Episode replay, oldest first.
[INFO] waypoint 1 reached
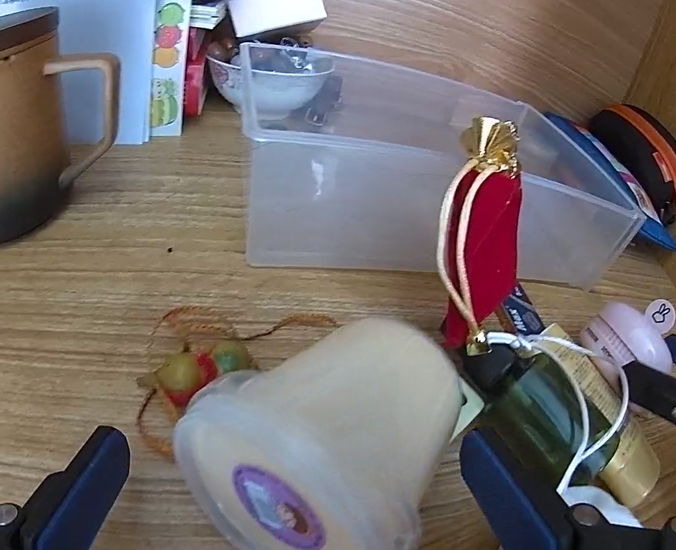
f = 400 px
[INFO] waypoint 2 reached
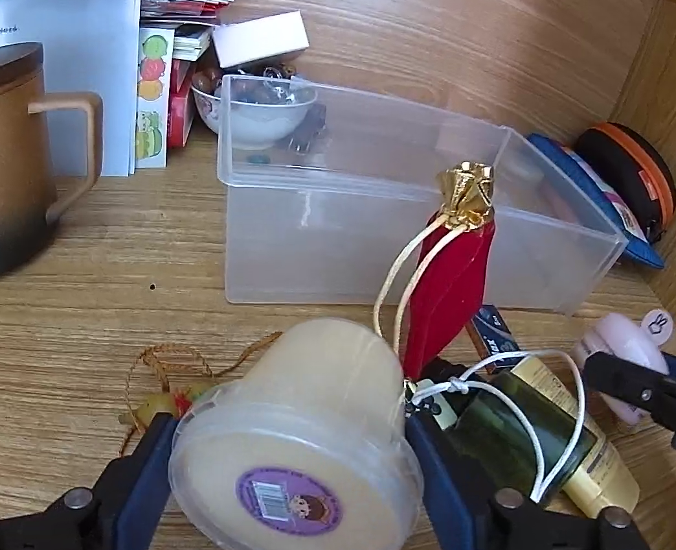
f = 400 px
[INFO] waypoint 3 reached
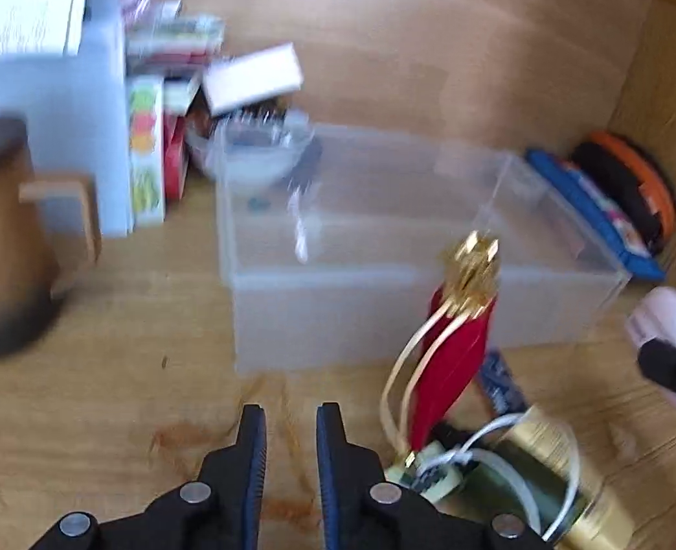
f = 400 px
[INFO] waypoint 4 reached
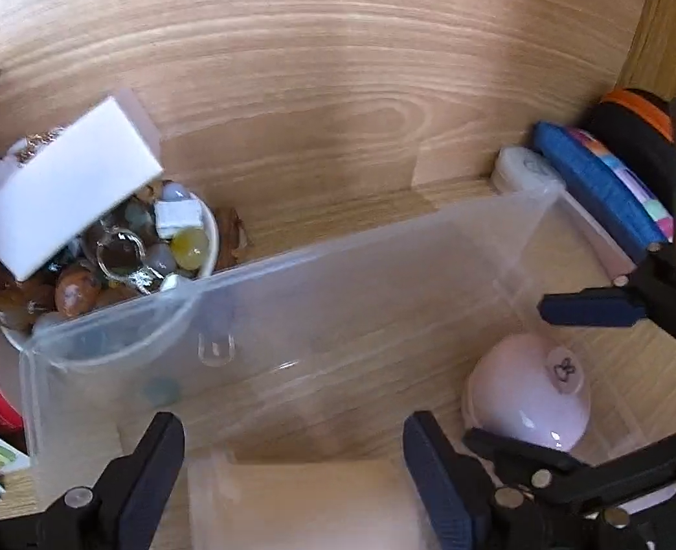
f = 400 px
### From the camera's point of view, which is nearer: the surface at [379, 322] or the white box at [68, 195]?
the white box at [68, 195]

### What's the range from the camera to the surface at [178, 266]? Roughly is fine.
6 inches

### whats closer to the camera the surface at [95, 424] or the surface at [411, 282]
the surface at [95, 424]

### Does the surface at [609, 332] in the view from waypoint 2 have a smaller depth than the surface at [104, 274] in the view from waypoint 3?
yes

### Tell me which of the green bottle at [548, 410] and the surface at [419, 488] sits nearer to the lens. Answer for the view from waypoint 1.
the surface at [419, 488]

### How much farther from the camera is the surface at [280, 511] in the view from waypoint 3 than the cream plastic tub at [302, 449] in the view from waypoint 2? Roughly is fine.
3 inches

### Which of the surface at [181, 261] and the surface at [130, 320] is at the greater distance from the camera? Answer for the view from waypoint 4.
the surface at [181, 261]

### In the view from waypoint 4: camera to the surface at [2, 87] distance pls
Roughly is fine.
5 inches

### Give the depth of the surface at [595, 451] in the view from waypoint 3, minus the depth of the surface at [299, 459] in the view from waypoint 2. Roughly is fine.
5 inches

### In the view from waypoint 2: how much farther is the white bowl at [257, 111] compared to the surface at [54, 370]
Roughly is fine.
6 inches

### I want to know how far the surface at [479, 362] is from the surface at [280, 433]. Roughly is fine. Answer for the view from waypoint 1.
4 inches

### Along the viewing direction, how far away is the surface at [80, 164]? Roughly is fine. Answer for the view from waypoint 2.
10 inches

